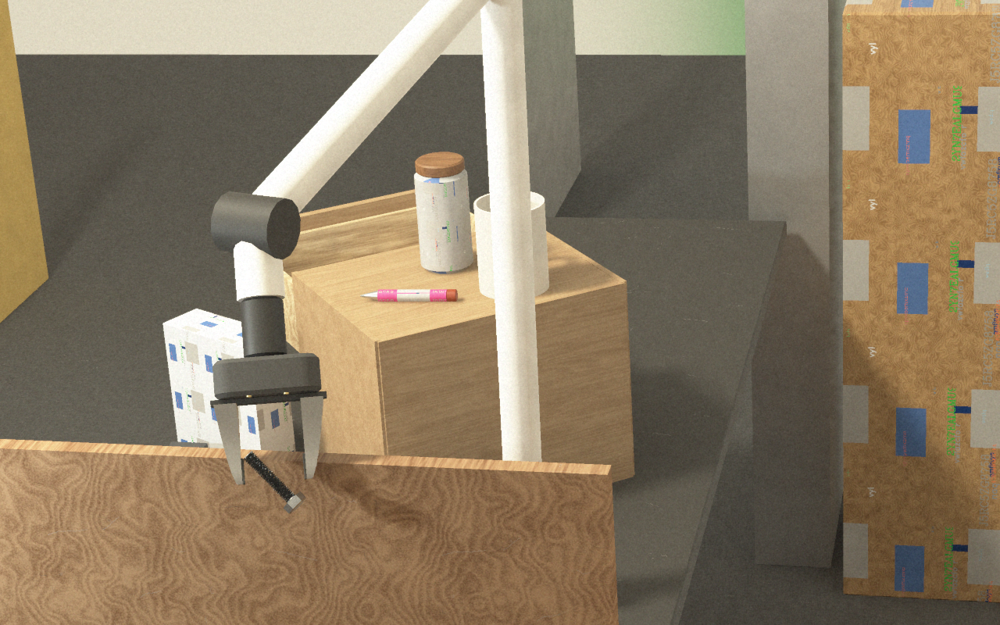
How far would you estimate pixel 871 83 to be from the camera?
136.53 inches

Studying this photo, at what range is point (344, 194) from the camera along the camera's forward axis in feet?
19.587

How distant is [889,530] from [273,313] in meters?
1.970

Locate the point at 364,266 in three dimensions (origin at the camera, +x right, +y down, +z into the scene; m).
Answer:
(-0.173, -0.058, 2.825)

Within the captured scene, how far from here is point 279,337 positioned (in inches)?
79.92

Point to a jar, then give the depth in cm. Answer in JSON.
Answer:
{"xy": [443, 212], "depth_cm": 274.5}

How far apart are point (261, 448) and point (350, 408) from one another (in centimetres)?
15.9

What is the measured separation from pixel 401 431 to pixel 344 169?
358.2 cm

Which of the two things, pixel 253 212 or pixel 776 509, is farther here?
pixel 776 509

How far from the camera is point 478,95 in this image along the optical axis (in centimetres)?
676.2

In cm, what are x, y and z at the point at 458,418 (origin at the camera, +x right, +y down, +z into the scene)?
(-5.0, 12.8, 267.3)

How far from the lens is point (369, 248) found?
310.3cm

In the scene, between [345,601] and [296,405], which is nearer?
[345,601]

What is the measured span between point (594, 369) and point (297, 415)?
51.4cm

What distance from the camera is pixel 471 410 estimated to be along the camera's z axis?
267.8 centimetres

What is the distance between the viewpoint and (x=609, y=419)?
277.3cm

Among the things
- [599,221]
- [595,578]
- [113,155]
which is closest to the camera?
[595,578]

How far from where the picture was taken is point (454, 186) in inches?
107.75
